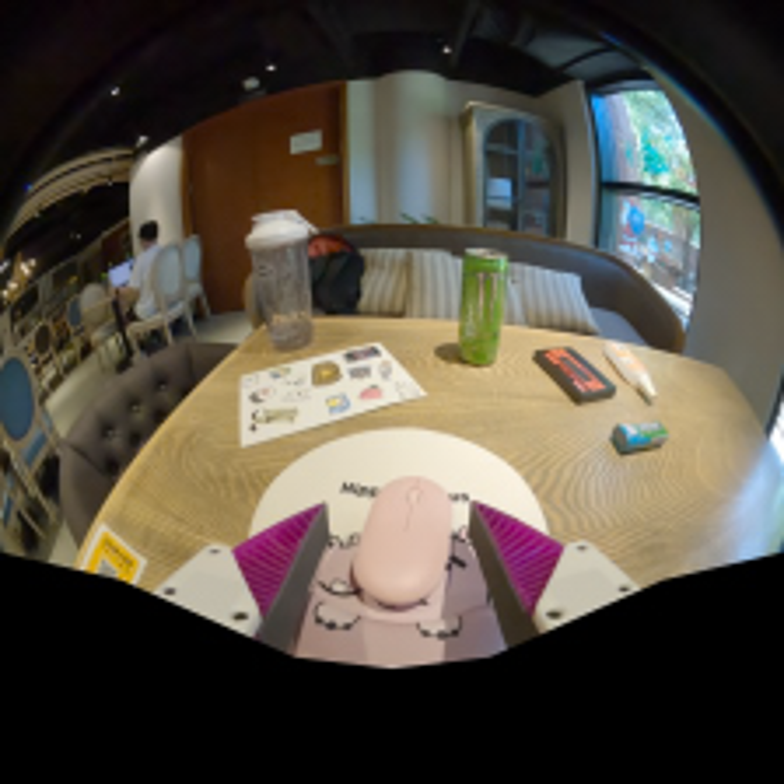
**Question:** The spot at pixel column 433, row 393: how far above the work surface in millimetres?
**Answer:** roughly 0 mm

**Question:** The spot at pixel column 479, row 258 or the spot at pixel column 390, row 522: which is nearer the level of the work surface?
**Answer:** the spot at pixel column 390, row 522

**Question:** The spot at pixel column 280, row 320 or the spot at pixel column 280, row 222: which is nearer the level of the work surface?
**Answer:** the spot at pixel column 280, row 320

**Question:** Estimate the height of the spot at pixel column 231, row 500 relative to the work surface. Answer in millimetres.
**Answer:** roughly 0 mm

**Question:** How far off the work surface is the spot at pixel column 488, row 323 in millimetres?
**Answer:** roughly 61 mm

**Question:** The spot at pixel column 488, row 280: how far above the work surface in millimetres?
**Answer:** roughly 118 mm

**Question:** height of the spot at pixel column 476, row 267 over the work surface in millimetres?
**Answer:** roughly 132 mm

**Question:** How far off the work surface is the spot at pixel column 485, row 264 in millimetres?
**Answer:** roughly 137 mm

